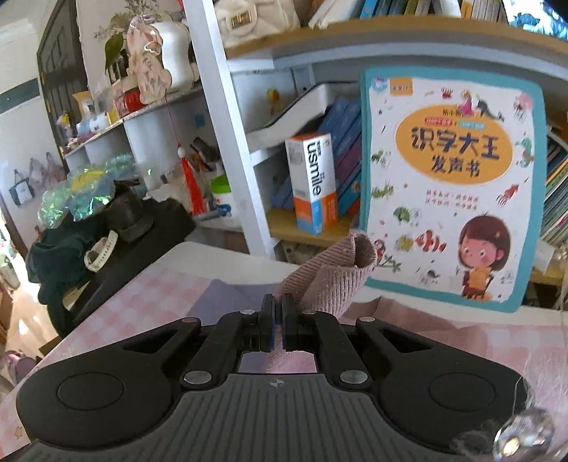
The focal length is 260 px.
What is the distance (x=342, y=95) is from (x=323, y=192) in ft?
0.496

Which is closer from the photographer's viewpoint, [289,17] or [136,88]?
[289,17]

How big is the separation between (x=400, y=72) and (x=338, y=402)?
13.27 inches

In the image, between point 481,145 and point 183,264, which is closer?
point 481,145

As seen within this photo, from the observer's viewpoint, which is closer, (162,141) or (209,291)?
(209,291)

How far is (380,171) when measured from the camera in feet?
0.985

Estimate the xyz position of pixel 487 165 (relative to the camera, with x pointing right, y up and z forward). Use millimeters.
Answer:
(242, 81, 220)

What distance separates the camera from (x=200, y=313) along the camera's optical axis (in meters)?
0.337

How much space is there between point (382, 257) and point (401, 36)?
28.8 cm

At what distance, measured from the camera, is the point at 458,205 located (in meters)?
0.254

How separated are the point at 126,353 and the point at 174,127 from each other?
2.624 feet

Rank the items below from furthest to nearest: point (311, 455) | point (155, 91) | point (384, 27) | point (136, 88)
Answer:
point (136, 88) → point (155, 91) → point (384, 27) → point (311, 455)

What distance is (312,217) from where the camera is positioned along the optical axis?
0.388 meters

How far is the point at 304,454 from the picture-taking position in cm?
3.4

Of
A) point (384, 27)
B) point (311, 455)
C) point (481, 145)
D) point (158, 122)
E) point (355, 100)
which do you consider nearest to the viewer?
point (311, 455)

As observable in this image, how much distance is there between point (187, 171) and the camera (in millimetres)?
495

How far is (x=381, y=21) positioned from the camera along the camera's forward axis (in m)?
0.192

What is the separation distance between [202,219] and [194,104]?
0.403 m

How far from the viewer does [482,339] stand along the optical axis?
205 mm

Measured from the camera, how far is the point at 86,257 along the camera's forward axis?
1.536ft

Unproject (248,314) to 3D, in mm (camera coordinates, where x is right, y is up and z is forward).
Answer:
(-10, -30, 100)

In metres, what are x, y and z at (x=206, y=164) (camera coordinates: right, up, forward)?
(-0.178, 0.190, 0.663)

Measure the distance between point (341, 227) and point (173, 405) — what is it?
38.4 cm
